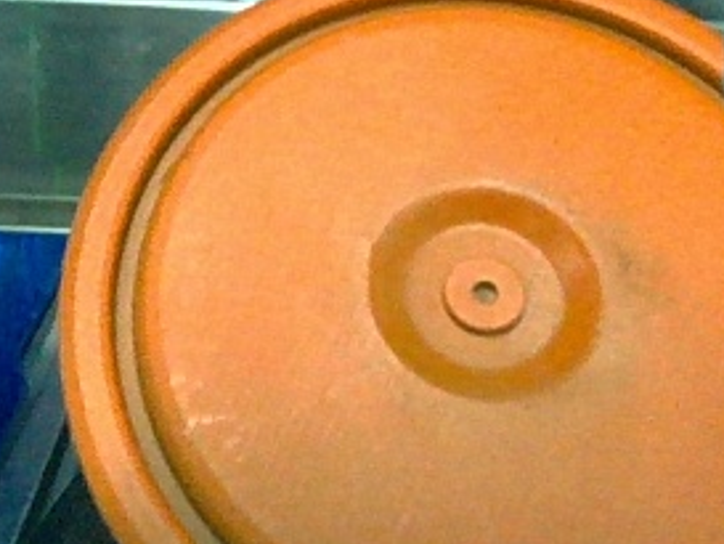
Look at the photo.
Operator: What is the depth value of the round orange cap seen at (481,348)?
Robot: approx. 6.6 cm
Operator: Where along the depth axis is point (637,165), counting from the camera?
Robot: approx. 6.7 cm
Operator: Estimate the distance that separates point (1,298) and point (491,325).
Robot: approx. 101.5 cm
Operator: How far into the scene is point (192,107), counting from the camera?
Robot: approx. 6.5 cm
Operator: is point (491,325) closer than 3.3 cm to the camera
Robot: no
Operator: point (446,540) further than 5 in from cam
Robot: no
